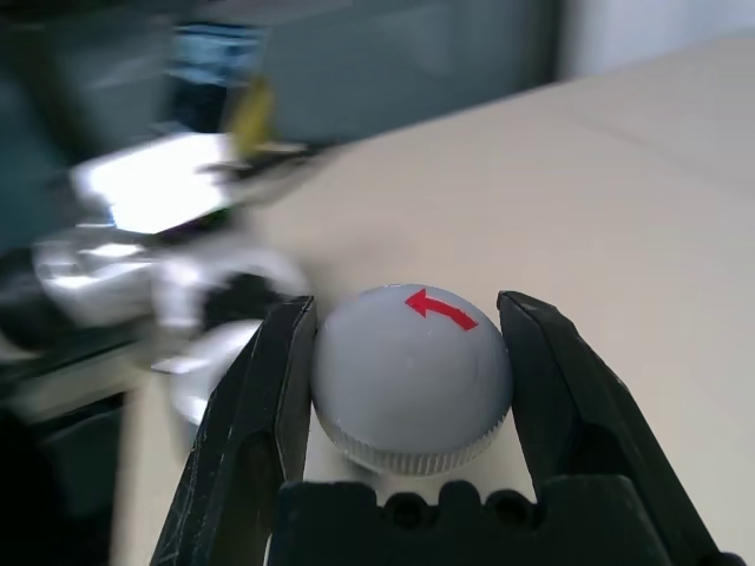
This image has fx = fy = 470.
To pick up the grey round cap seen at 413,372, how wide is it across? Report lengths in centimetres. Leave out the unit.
4.7
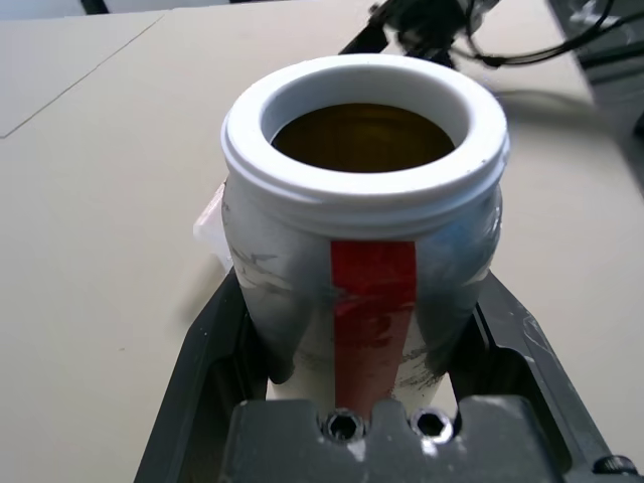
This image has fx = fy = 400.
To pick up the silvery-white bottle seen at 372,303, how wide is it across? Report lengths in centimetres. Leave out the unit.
4.9
